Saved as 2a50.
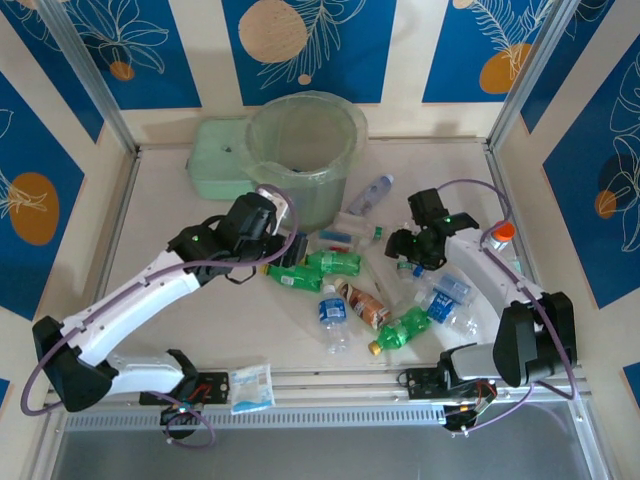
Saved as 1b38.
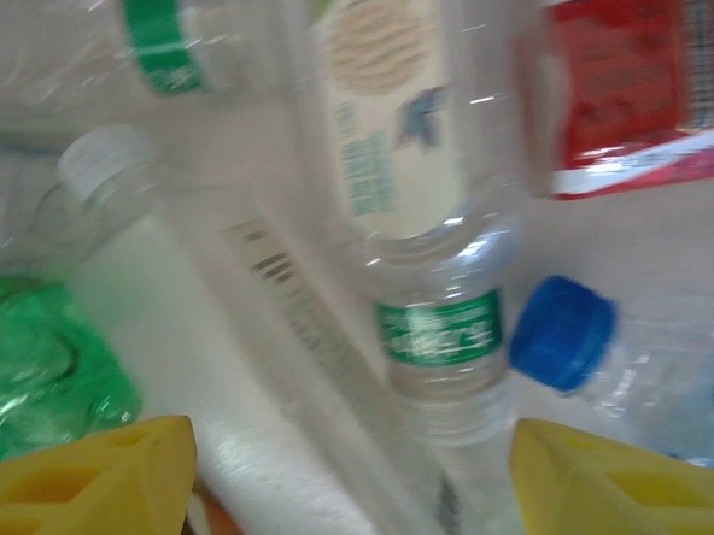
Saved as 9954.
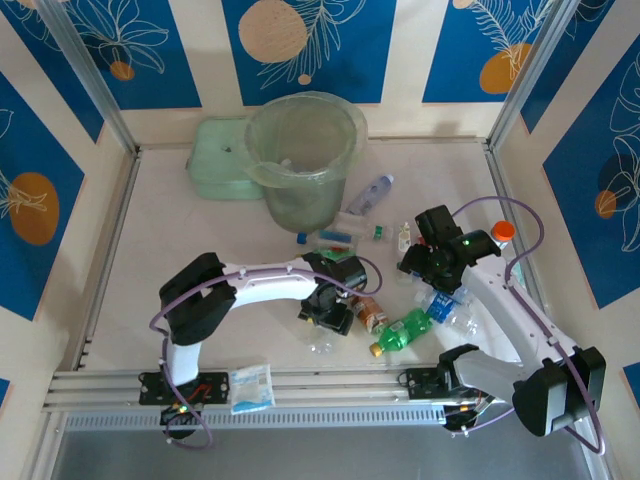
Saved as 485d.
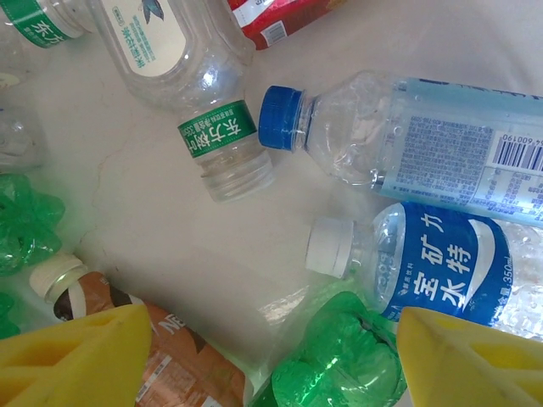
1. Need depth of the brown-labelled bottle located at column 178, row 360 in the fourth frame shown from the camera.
That's 19cm.
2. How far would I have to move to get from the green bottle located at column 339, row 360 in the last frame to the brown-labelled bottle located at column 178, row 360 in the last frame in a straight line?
Approximately 9cm.
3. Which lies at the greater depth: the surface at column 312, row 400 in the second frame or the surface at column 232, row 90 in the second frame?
The surface at column 232, row 90 in the second frame is farther.
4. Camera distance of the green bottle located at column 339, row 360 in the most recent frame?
About 18cm from the camera.
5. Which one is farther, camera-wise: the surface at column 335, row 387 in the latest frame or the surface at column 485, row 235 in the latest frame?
That would be the surface at column 335, row 387 in the latest frame.
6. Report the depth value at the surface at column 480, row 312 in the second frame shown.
14cm.
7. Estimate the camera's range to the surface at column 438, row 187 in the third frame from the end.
The surface at column 438, row 187 in the third frame from the end sits about 11cm away.
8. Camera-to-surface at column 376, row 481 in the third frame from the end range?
Close to 14cm.
